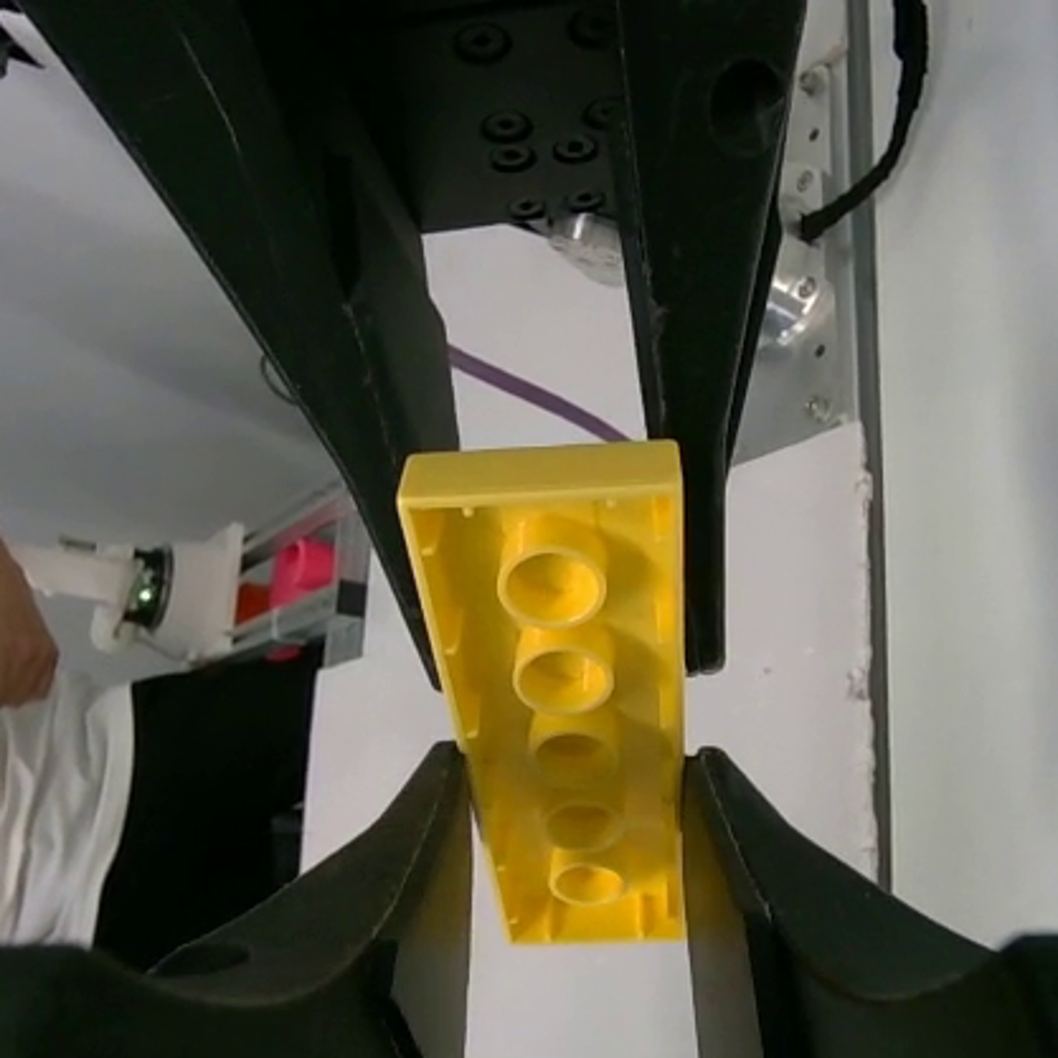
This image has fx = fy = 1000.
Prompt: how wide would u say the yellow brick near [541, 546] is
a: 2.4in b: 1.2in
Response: b: 1.2in

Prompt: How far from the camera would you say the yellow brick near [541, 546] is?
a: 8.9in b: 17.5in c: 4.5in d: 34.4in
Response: c: 4.5in

